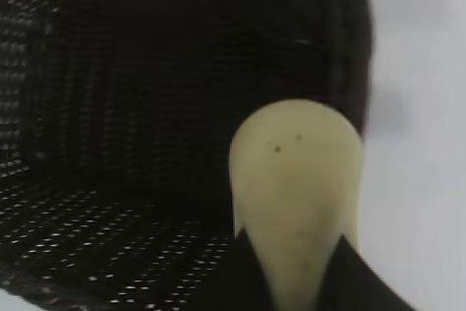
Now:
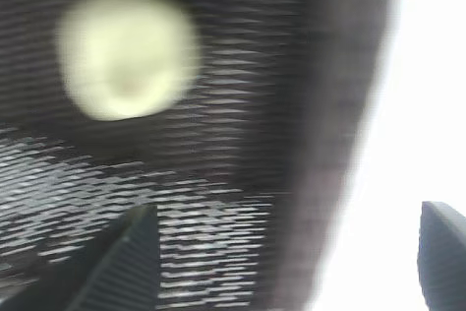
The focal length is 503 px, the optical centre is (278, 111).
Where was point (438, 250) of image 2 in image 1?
on the gripper
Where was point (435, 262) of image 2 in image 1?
on the gripper
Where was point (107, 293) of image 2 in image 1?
on the gripper
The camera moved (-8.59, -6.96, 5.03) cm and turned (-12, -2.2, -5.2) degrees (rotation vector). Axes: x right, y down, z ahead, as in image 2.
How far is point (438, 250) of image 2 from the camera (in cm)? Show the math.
Same point in image 1: it moves with the camera, so can't triangulate
Depth ≈ 10.6 cm
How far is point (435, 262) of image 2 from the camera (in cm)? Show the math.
Same point in image 1: it moves with the camera, so can't triangulate
Depth ≈ 10.9 cm
